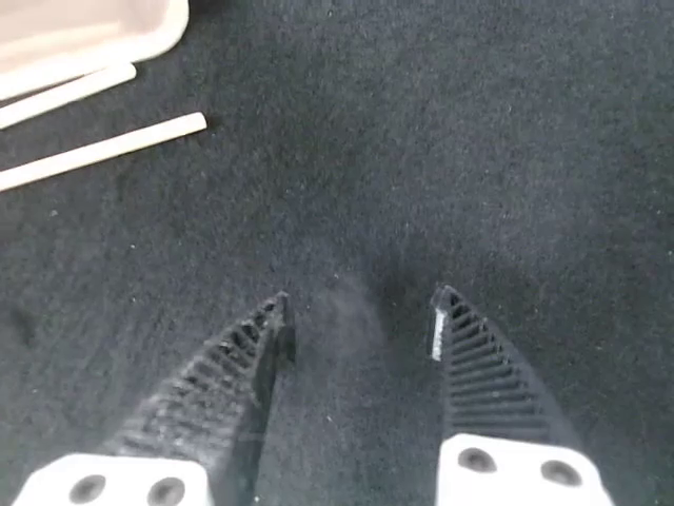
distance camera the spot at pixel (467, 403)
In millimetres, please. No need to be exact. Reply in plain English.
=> From where the picture was taken, the spot at pixel (467, 403) is about 93mm away.
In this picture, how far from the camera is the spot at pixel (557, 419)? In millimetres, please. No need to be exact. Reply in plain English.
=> The distance between the camera and the spot at pixel (557, 419) comes out to 87mm.
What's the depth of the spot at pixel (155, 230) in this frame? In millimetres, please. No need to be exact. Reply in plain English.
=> The spot at pixel (155, 230) sits 175mm from the camera.
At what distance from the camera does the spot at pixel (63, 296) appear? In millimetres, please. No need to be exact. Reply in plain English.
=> The z-distance from the camera to the spot at pixel (63, 296) is 175mm.
